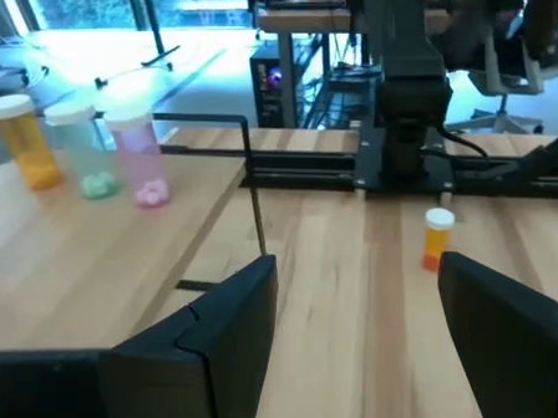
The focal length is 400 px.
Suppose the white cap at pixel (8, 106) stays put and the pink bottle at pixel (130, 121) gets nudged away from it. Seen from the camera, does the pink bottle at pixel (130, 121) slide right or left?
right
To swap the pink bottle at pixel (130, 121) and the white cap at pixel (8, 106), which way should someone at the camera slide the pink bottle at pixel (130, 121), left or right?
left
